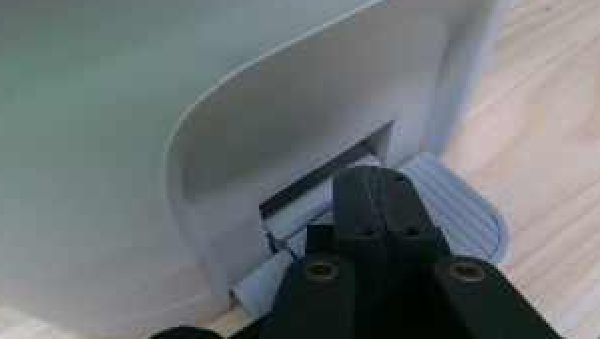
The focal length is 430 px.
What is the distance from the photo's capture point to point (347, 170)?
0.347 feet

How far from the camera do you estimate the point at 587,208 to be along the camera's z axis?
0.123m

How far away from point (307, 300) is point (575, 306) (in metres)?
0.085

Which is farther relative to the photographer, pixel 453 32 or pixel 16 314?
pixel 16 314

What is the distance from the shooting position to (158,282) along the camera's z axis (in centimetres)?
8.1

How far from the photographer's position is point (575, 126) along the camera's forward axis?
0.471ft

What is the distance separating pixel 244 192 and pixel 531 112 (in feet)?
0.378

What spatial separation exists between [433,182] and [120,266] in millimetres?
83

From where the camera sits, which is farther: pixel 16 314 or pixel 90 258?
pixel 16 314

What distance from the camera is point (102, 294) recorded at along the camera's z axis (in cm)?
7.9

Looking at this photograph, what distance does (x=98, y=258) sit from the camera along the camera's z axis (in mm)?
69

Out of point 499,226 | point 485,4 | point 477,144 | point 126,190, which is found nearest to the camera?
point 126,190

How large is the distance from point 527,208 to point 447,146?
3.2 centimetres

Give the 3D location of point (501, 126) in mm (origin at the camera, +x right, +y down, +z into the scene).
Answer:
(70, -15, 146)

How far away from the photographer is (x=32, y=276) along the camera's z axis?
0.227 ft

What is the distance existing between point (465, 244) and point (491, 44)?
0.166 ft

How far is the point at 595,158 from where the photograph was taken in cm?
13.4

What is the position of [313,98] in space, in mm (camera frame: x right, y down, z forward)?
(3, -12, 77)

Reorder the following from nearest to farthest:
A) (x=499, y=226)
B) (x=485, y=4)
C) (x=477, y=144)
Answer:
(x=485, y=4) < (x=499, y=226) < (x=477, y=144)

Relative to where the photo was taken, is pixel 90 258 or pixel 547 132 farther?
pixel 547 132

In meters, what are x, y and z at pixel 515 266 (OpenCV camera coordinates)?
(0.059, 0.027, 0.114)

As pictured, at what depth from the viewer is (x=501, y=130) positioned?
145 mm
